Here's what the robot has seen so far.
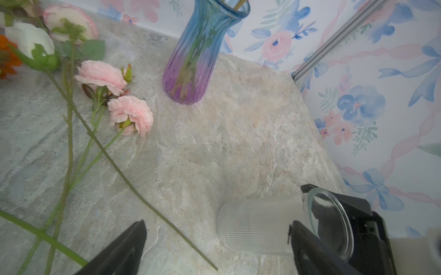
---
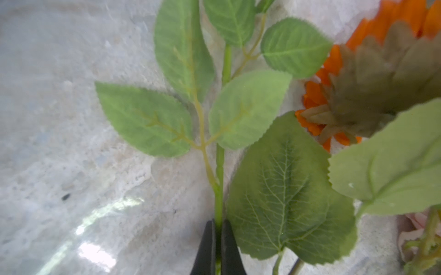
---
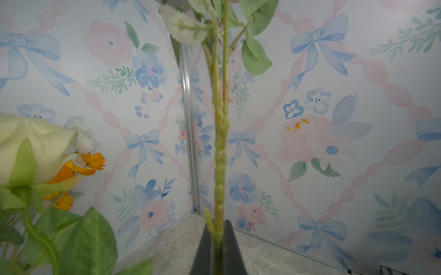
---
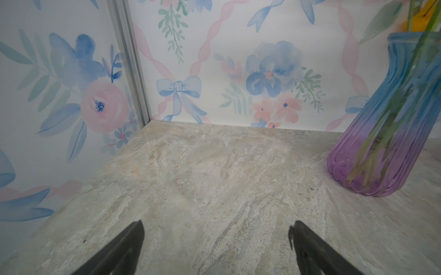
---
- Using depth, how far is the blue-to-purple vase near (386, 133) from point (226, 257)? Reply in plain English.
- I'd say 28.5 cm.
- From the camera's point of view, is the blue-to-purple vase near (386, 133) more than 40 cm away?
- No.
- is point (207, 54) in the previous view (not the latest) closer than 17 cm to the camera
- Yes.
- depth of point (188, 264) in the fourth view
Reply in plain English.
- Looks like 18.1 cm.
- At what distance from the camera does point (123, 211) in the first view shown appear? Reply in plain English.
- It's about 24.8 cm away.
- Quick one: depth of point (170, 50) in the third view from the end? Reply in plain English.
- Roughly 8.2 cm from the viewpoint.
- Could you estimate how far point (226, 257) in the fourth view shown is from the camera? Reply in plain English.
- 18.8 cm from the camera.
